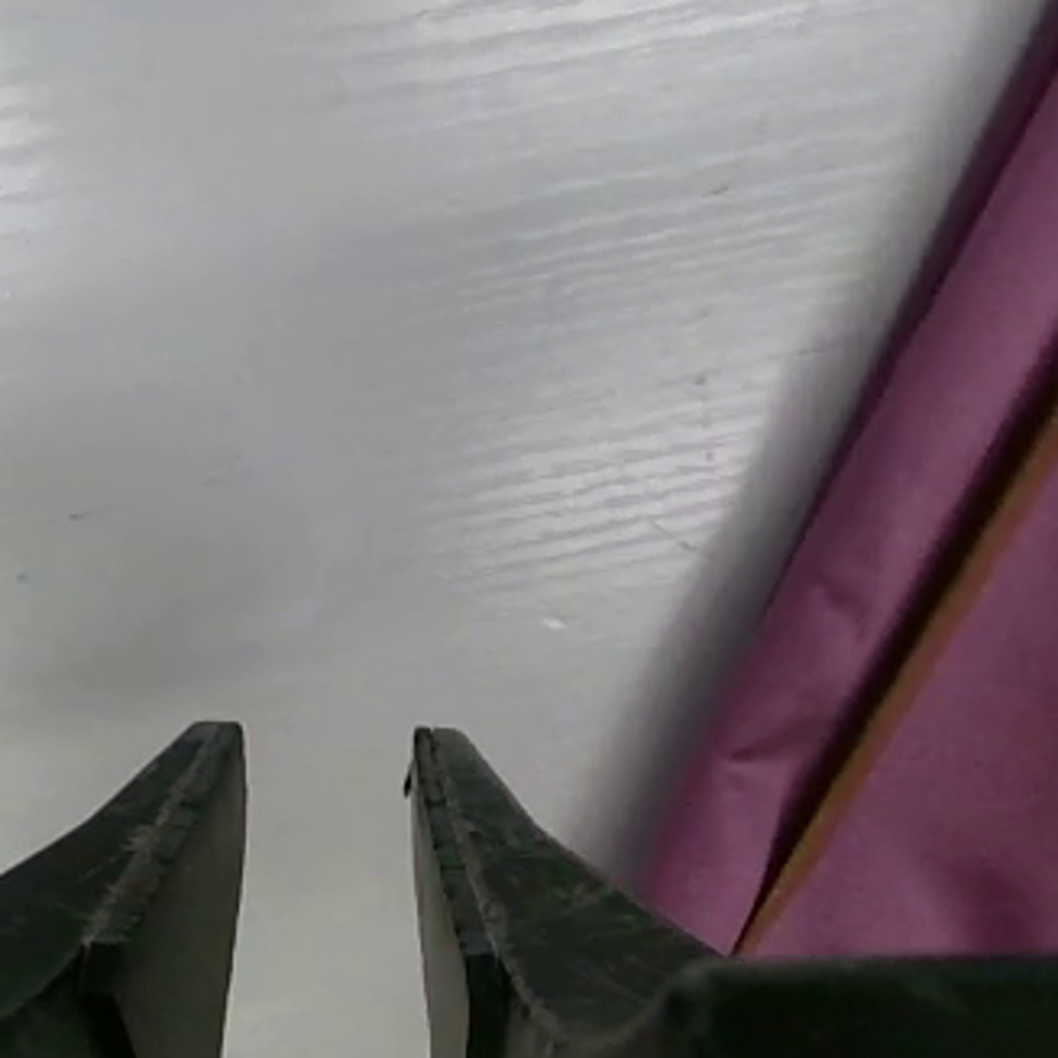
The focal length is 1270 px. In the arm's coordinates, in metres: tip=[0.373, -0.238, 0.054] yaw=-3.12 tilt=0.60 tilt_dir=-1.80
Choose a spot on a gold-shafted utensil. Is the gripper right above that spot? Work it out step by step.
Gold-shafted utensil: at (959, 593)
Going straight down, the gripper lands at: (291, 641)
Offset right in the picture ≈ 0.100 m
Offset up in the picture ≈ 0.005 m
Picture right, in the arm's axes = (cos(yaw), sin(yaw)) = (cos(-3.12), sin(-3.12)) = (-1.000, -0.022)
Picture up, in the arm's axes = (-sin(yaw), cos(yaw)) = (0.022, -1.000)
Move = offset right · picture right + offset up · picture up = 0.100 · (-1.000, -0.022) + 0.005 · (0.022, -1.000) = (-0.100, -0.007) m
New position = tip + move = (0.373, -0.238) + (-0.100, -0.007) = (0.273, -0.245) m
Length of the move = √((-0.100)² + (-0.007)²) = 0.100 m
Lined up (within 0.02 m)? 0.100 ≥ 0.02, so no
